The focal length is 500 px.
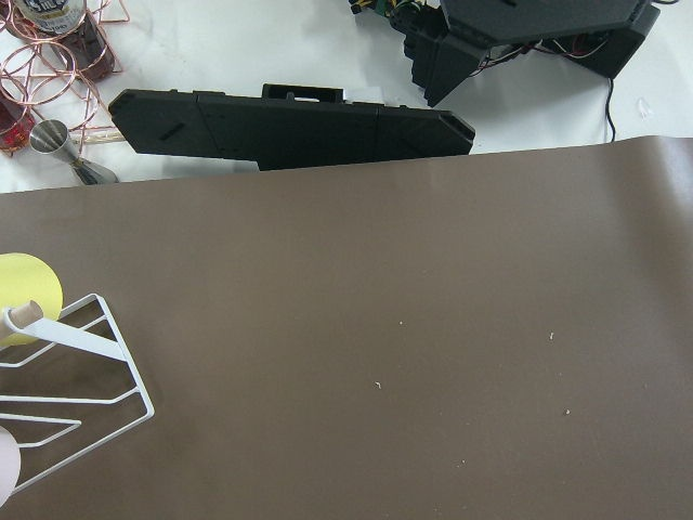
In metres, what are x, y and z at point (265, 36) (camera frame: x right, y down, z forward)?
(-0.115, -0.320, 0.711)

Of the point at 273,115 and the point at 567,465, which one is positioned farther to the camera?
the point at 273,115

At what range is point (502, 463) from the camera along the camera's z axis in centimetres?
45.6

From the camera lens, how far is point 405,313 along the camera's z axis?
0.50 m

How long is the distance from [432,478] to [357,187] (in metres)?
0.29

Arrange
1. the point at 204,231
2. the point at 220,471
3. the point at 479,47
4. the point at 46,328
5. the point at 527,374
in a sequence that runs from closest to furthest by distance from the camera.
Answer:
the point at 46,328 → the point at 220,471 → the point at 527,374 → the point at 204,231 → the point at 479,47

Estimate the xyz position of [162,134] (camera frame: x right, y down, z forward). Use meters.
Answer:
(-0.209, -0.145, 0.571)

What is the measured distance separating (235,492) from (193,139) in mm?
376

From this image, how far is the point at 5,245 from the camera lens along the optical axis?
1.670ft

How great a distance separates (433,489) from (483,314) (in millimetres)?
168

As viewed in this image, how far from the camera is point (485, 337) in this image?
490 millimetres

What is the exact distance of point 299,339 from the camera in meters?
0.49

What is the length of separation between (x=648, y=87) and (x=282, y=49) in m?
0.52

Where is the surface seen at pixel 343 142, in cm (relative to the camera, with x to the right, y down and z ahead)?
(-0.4, -13.3, 55.7)

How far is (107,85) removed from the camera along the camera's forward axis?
0.68 metres

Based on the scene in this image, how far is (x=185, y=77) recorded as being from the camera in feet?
2.26

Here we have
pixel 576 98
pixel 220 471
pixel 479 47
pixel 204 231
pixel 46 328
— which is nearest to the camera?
pixel 46 328

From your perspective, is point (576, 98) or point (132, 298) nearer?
point (132, 298)

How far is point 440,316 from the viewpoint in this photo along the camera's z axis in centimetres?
49.5

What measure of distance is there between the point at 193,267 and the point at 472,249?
11.17 inches

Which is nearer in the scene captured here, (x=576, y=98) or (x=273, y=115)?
(x=273, y=115)

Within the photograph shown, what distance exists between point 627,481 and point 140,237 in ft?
1.70

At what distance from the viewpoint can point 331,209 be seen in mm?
526
